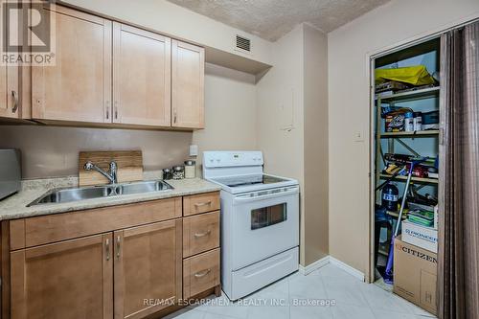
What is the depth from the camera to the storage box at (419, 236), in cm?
164.0
